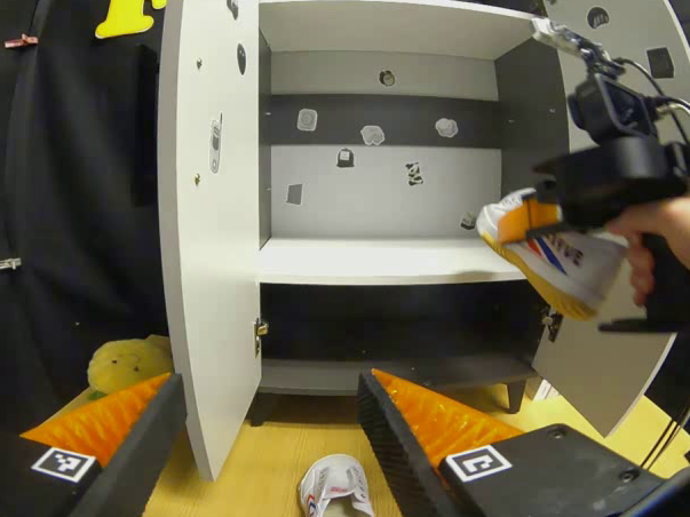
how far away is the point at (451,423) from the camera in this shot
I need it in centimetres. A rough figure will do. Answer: 11 cm.
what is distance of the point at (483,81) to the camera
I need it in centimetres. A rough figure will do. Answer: 68 cm.
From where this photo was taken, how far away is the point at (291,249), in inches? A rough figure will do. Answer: 25 in.
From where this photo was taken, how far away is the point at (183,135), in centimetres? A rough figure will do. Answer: 21 cm.
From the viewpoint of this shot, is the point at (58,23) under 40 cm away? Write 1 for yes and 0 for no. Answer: 0
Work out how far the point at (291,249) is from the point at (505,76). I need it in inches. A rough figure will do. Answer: 23 in.
